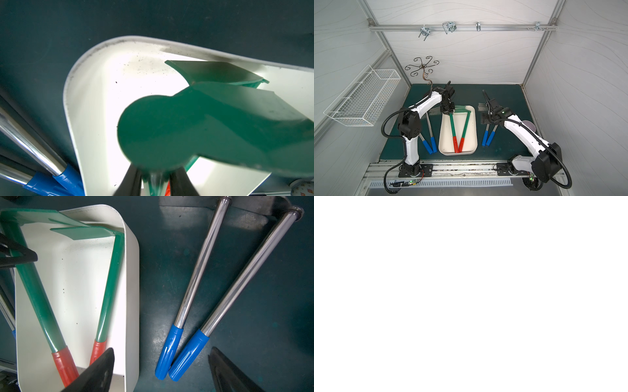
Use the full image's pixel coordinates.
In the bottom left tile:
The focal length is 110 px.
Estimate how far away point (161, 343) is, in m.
0.252
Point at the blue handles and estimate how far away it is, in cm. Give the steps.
Position in the image: (169, 355)
Opposite edges: (158, 379), (177, 327)
Span in the image = sqrt((177 - 158)**2 + (379 - 327)**2) = 55 px
True span ~ 11.7 cm
Distance from the camera = focal length * true span / span in the image = 110 * 11.7 / 55 = 23.4 cm
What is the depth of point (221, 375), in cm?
7.8
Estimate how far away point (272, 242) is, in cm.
18.4
